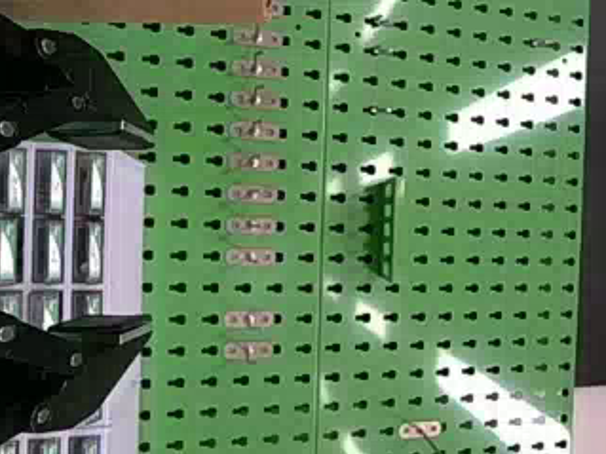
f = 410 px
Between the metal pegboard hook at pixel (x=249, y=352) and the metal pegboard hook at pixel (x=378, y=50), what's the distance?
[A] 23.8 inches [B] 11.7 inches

[A] 23.8 inches

